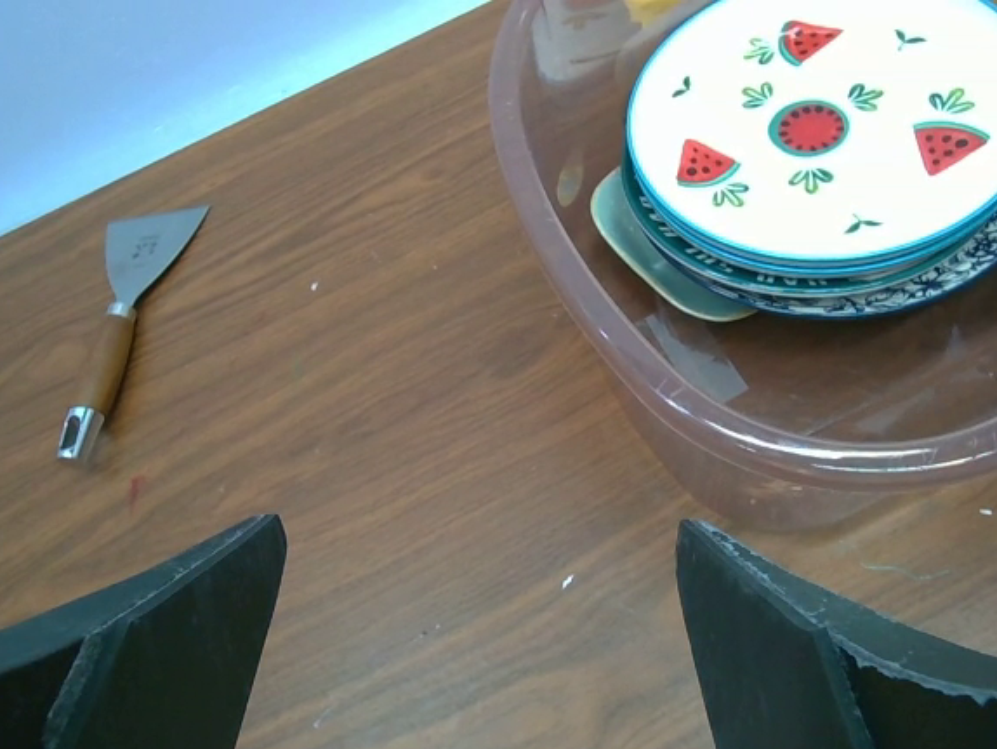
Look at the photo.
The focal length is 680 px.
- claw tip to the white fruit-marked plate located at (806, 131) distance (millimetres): 331
